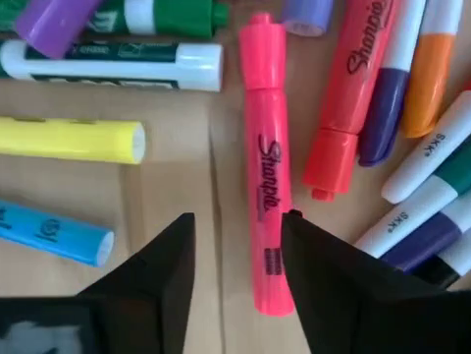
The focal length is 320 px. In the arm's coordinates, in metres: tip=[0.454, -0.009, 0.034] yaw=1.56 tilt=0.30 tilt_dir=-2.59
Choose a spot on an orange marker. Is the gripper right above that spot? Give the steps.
Orange marker: at (443, 14)
Where the gripper would land: (248, 213)
Offset right in the image ≈ 0.071 m
Offset up in the image ≈ 0.078 m
Image right, in the arm's axes = (cos(yaw), sin(yaw)) = (cos(1.56), sin(1.56)) = (0.011, 1.000)
Image up, in the arm's axes = (-sin(yaw), cos(yaw)) = (-1.000, 0.011)
Move = offset right · image right + offset up · image up = 0.071 · (0.011, 1.000) + 0.078 · (-1.000, 0.011) = (-0.077, 0.072) m
New position = tip + move = (0.454, -0.009) + (-0.077, 0.072) = (0.377, 0.063) m
Distance to move = √((-0.077)² + 0.072²) = 0.105 m
Lined up (within 0.02 m)? 0.105 ≥ 0.02, so no
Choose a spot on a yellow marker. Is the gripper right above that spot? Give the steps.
Yellow marker: at (91, 141)
Where the gripper would land: (248, 213)
Offset right in the image ≈ -0.065 m
Offset up in the image ≈ 0.029 m
Image right, in the arm's axes = (cos(yaw), sin(yaw)) = (cos(1.56), sin(1.56)) = (0.011, 1.000)
Image up, in the arm's axes = (-sin(yaw), cos(yaw)) = (-1.000, 0.011)
Move = offset right · image right + offset up · image up = -0.065 · (0.011, 1.000) + 0.029 · (-1.000, 0.011) = (-0.030, -0.065) m
New position = tip + move = (0.454, -0.009) + (-0.030, -0.065) = (0.424, -0.074) m
Distance to move = √((-0.030)² + (-0.065)²) = 0.072 m
Lined up (within 0.02 m)? 0.072 ≥ 0.02, so no
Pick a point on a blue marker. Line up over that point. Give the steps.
Blue marker: at (80, 241)
Where the gripper would land: (248, 213)
Offset right in the image ≈ -0.073 m
Offset up in the image ≈ -0.015 m
Image right, in the arm's axes = (cos(yaw), sin(yaw)) = (cos(1.56), sin(1.56)) = (0.011, 1.000)
Image up, in the arm's axes = (-sin(yaw), cos(yaw)) = (-1.000, 0.011)
Move = offset right · image right + offset up · image up = -0.073 · (0.011, 1.000) + (-0.015) · (-1.000, 0.011) = (0.014, -0.073) m
New position = tip + move = (0.454, -0.009) + (0.014, -0.073) = (0.468, -0.082) m
Distance to move = √(0.014² + (-0.073)²) = 0.074 m
Lined up before the move (within 0.02 m)? 0.074 ≥ 0.02, so no
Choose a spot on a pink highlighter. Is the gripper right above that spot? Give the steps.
Pink highlighter: at (261, 39)
Where the gripper would land: (248, 213)
Offset right in the image ≈ 0.004 m
Offset up in the image ≈ 0.068 m
Image right, in the arm's axes = (cos(yaw), sin(yaw)) = (cos(1.56), sin(1.56)) = (0.011, 1.000)
Image up, in the arm's axes = (-sin(yaw), cos(yaw)) = (-1.000, 0.011)
Move = offset right · image right + offset up · image up = 0.004 · (0.011, 1.000) + 0.068 · (-1.000, 0.011) = (-0.068, 0.005) m
New position = tip + move = (0.454, -0.009) + (-0.068, 0.005) = (0.386, -0.004) m
Distance to move = √((-0.068)² + 0.005²) = 0.068 m
Lined up (within 0.02 m)? 0.068 ≥ 0.02, so no
